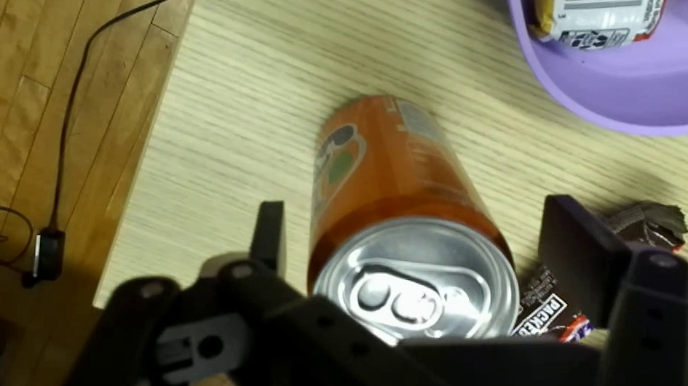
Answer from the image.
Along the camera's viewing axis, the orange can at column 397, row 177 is 148 mm out.
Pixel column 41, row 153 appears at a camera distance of 1015 mm.
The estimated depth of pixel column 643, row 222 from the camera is 225 mm.
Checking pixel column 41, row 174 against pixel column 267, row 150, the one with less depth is pixel column 267, row 150.
